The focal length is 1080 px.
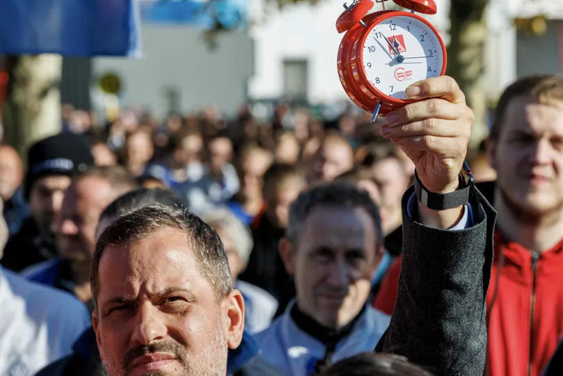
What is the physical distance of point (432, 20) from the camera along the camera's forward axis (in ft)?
94.9

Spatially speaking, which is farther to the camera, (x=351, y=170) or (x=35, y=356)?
(x=351, y=170)

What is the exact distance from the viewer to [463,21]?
1206 centimetres

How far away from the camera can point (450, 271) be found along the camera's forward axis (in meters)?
2.25

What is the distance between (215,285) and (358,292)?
75.2 inches

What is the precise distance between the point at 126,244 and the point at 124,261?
47 mm

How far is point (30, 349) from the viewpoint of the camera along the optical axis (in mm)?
4280

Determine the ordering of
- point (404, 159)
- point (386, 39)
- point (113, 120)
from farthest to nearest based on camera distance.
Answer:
point (113, 120) → point (404, 159) → point (386, 39)

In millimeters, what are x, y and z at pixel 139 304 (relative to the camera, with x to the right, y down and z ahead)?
(-314, 258, 2398)

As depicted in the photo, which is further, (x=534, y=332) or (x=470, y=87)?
(x=470, y=87)

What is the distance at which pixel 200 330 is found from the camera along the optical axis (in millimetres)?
2413

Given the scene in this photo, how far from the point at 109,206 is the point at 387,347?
178cm

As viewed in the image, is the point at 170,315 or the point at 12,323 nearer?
the point at 170,315

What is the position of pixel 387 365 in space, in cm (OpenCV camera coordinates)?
(18, 30, 185)

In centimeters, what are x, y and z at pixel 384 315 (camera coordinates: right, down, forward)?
(41, 51, 430)

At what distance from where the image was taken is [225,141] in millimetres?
12983

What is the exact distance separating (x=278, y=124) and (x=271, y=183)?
585 inches

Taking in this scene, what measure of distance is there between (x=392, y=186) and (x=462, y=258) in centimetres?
490

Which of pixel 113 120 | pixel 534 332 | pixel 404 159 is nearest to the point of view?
pixel 534 332

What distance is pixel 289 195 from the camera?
7422 mm

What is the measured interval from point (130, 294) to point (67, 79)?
953 inches

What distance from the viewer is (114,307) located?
242cm

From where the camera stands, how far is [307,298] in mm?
4356
